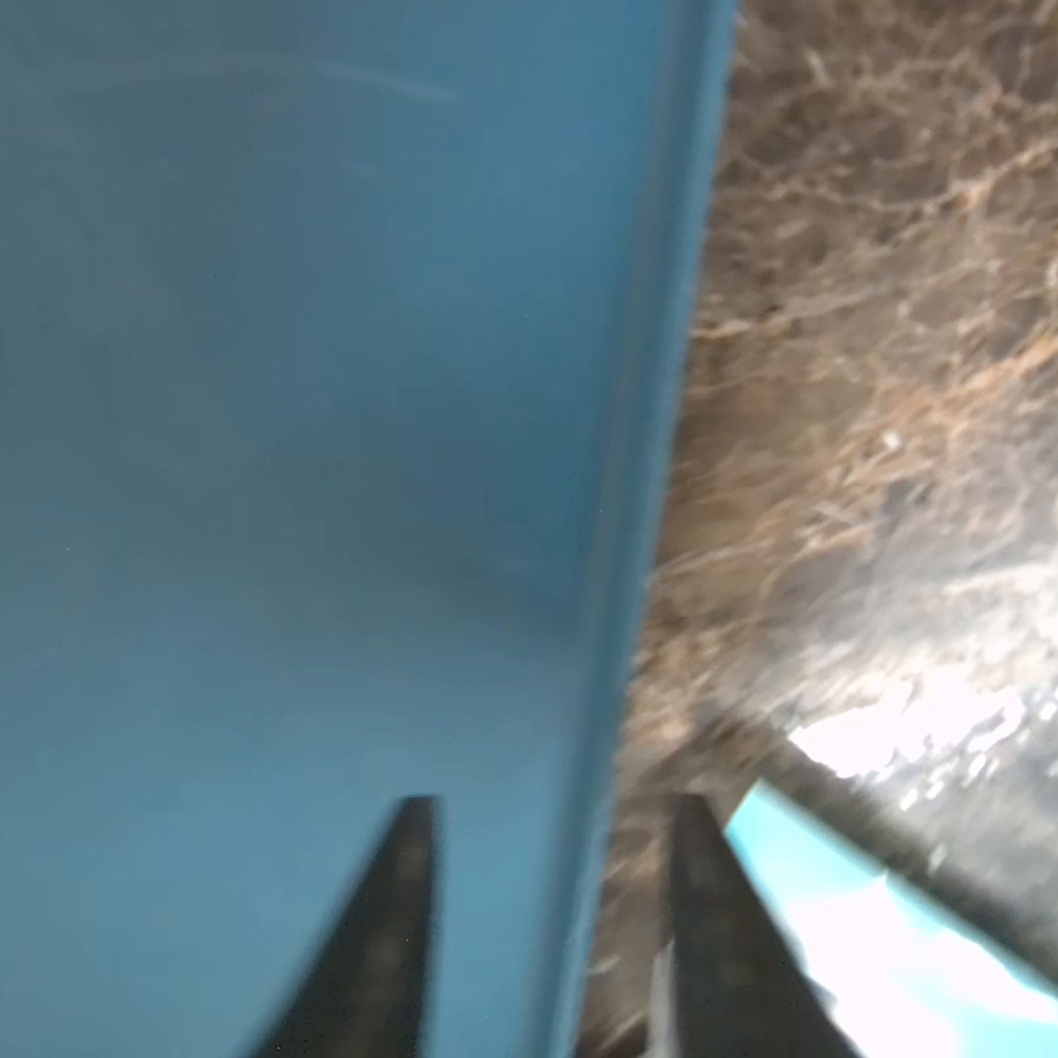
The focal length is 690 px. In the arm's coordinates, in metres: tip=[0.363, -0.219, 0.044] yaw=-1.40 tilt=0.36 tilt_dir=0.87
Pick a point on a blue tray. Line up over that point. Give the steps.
Blue tray: at (141, 191)
Going straight down, the gripper lands at: (592, 707)
Gap right in the picture ~ -0.075 m
Gap up in the picture ~ 0.085 m
Picture right, in the arm's axes = (cos(yaw), sin(yaw)) = (cos(-1.40), sin(-1.40)) = (0.170, -0.985)
Picture up, in the arm's axes = (-sin(yaw), cos(yaw)) = (0.985, 0.170)
Move = gap right * picture right + gap up * picture up = -0.075 * (0.170, -0.985) + 0.085 * (0.985, 0.170) = (0.071, 0.088) m
Target = tip + move = (0.363, -0.219) + (0.071, 0.088) = (0.434, -0.131) m
Length of the move = sqrt(0.071**2 + 0.088**2) = 0.113 m
Already lined up (within 0.02 m)? 0.113 >= 0.02, so no
